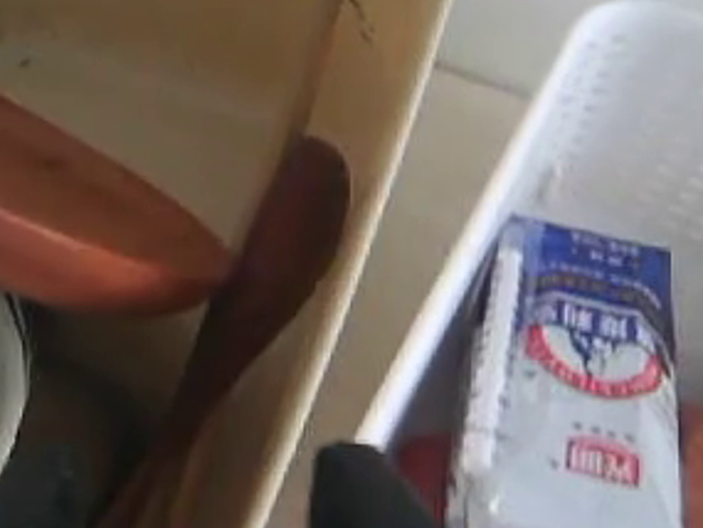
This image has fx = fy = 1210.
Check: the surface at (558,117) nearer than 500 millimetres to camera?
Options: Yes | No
Yes
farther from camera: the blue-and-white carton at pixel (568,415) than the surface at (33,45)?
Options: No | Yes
No
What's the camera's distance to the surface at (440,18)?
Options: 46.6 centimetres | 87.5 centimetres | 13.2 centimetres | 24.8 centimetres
24.8 centimetres
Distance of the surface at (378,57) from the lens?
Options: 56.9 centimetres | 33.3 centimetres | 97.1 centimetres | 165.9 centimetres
33.3 centimetres
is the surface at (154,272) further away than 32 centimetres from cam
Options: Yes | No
No
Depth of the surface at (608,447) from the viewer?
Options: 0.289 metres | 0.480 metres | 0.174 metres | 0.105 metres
0.289 metres
